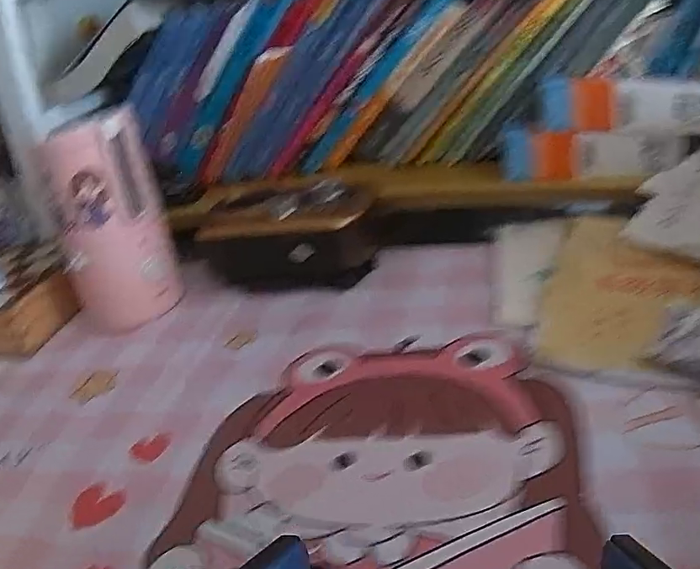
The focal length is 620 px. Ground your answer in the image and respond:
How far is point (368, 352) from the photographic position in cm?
37.3

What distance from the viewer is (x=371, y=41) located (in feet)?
1.703

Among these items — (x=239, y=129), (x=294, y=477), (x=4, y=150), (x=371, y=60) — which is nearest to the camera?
(x=294, y=477)

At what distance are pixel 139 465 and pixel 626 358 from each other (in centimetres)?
27.1

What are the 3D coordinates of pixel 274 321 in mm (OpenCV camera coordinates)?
(-52, 24, 429)

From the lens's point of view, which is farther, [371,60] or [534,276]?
[371,60]

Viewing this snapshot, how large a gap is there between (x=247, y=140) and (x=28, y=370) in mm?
288

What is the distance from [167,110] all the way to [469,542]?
20.20 inches

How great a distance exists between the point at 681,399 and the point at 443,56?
0.353m

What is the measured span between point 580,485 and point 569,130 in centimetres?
30.2

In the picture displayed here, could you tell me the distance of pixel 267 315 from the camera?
44.0 cm

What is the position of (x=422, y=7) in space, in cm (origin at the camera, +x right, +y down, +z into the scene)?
(5.2, -23.5, 49.3)

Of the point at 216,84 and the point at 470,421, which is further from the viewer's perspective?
the point at 216,84

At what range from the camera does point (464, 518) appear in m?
0.245

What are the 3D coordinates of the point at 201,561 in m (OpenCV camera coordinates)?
(-0.068, 0.117, 0.251)

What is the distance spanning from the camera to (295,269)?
1.487 ft

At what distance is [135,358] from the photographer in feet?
1.397

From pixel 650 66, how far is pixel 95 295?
477mm

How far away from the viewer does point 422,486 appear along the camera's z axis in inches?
10.46

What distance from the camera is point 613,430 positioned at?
27.1 centimetres

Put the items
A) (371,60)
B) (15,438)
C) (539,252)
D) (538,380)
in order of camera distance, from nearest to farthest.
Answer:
(538,380)
(15,438)
(539,252)
(371,60)

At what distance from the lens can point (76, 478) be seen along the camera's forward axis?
320 mm

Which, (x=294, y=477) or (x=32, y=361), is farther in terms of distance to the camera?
(x=32, y=361)
